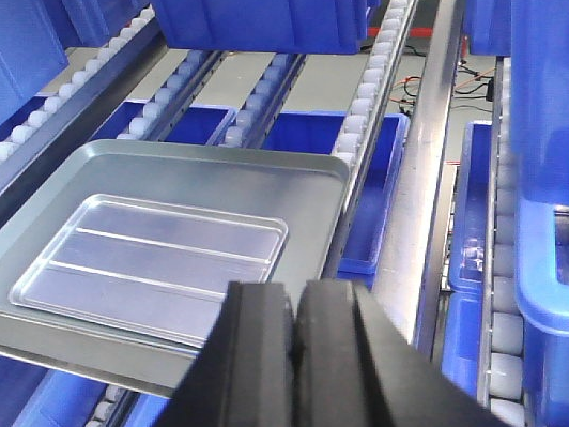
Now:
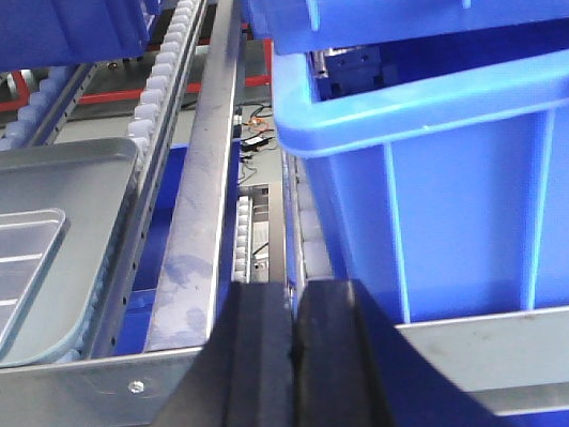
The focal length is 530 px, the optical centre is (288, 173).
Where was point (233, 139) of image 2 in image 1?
[440, 183]
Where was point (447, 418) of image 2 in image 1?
on the gripper
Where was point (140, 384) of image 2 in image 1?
hidden
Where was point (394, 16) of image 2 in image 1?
out of view
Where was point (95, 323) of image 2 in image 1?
hidden
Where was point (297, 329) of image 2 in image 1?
on the gripper
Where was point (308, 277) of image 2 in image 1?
[495, 353]
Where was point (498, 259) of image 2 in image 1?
out of view
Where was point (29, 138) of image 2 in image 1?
[254, 127]
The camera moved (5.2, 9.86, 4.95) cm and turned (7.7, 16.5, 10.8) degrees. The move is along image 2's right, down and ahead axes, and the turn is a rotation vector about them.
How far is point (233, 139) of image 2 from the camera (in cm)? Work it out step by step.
Same point in image 1: (440, 183)
Lens distortion: small
Without the rotation = (440, 183) rotated by (-7.7, -16.5, -10.8) degrees = (291, 239)
Parallax in y = 239 - 139 = 100 px
Pixels from centre = 239 - 173 = 66 px
Depth = (focal length × move down - pixels from centre × move ahead) / parallax = (530 × 9.86 - 66 × 4.95) / 100 = (5225.8 - 326.7) / 100 = 4899.1 / 100 = 49.0 cm
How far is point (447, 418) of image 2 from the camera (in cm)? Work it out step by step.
Same point in image 1: it moves with the camera, so can't triangulate
Depth ≈ 7.0 cm
